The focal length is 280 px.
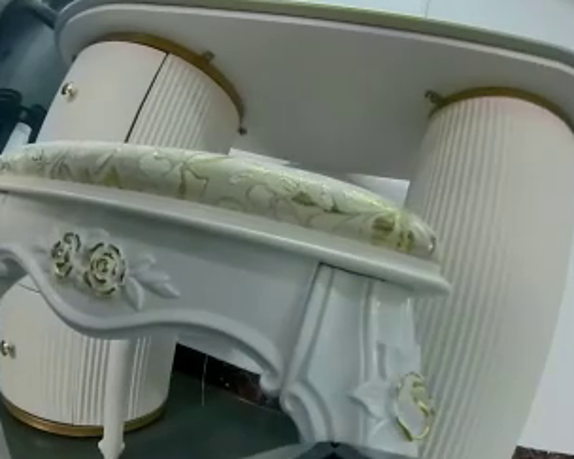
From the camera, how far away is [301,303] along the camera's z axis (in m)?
0.11

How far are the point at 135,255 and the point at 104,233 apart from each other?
0.03 metres

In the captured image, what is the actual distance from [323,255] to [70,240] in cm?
14.5

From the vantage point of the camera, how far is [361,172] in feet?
2.33

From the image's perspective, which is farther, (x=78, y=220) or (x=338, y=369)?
(x=78, y=220)

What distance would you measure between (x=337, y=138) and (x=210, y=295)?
55.7 centimetres

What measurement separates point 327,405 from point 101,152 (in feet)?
0.59

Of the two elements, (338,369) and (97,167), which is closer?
(338,369)

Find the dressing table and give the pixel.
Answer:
[350, 29]

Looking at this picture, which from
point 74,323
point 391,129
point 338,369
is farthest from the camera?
point 391,129

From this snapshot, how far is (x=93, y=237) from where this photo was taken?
148 millimetres

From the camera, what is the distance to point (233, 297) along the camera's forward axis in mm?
122

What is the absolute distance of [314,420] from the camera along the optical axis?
0.298 feet

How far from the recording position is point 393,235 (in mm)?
116

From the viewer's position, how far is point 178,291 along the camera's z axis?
12.9cm

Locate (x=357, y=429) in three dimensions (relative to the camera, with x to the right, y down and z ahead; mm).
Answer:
(25, 73, 85)

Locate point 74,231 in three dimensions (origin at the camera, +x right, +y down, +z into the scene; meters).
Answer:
(-0.123, -0.005, 0.153)

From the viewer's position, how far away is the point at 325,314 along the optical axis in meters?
0.11
